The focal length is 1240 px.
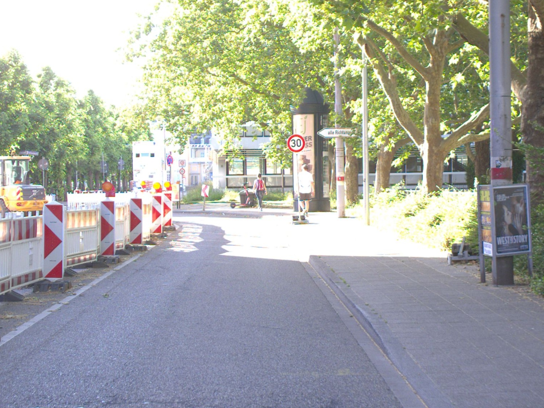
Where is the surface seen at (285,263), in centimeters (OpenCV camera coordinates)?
(26, 116, 2421)

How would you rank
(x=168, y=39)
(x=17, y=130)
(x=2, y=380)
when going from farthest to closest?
1. (x=17, y=130)
2. (x=168, y=39)
3. (x=2, y=380)

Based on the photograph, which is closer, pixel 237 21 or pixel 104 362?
pixel 104 362

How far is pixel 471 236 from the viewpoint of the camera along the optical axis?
2159 centimetres

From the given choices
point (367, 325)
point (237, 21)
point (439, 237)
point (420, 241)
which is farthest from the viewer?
point (237, 21)

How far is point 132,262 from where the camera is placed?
23.5 m

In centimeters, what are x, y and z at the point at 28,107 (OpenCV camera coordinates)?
(-1375, -544, 6994)

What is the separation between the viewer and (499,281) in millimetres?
16549

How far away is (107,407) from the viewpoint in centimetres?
862

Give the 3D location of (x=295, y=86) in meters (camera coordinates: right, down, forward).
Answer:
(0.83, -4.19, 44.38)

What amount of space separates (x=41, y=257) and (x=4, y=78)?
176 ft

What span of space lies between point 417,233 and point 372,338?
54.5 ft

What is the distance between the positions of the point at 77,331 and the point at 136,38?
40842 millimetres

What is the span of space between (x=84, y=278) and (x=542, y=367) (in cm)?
1113

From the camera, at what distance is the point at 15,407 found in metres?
8.63

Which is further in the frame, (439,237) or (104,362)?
(439,237)

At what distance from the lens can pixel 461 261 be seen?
1941cm

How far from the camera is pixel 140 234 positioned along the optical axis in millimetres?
27464

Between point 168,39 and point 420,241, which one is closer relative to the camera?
point 420,241

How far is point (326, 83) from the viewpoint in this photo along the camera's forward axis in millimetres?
52956

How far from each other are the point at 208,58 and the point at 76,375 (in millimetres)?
39125

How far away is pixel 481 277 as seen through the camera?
17552 mm

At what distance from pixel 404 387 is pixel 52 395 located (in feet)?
8.56
